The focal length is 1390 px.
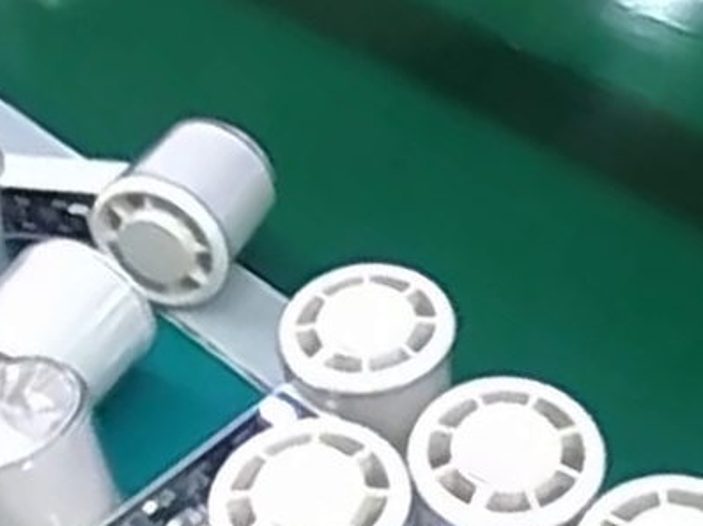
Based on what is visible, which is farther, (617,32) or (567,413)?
(617,32)

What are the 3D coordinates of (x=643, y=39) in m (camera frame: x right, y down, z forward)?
(0.211, -0.161, 0.990)

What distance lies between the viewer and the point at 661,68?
3.253ft

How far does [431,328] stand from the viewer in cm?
45.0

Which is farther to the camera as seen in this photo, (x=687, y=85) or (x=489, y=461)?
(x=687, y=85)

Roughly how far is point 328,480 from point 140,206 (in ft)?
0.587

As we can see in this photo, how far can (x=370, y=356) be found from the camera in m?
0.445

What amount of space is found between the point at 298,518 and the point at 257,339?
16.0 cm

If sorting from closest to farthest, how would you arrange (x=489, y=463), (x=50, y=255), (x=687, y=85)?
(x=489, y=463)
(x=50, y=255)
(x=687, y=85)

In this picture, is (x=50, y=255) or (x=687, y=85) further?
(x=687, y=85)

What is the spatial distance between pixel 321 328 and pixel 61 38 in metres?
0.565

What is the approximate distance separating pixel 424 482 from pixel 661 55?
2.137 ft

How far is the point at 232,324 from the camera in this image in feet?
1.804

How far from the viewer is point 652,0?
3.079ft

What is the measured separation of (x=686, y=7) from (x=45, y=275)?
21.69 inches

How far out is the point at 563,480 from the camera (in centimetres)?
39.9

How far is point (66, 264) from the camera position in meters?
0.509

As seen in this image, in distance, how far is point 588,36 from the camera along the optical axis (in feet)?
3.428

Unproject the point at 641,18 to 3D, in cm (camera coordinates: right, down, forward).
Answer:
(20.5, -17.2, 96.7)

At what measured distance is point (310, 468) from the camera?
405 mm

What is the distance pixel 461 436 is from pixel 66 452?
0.397ft

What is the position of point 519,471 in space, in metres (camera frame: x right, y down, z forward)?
(0.049, 0.061, 0.401)

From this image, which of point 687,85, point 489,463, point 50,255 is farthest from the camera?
point 687,85
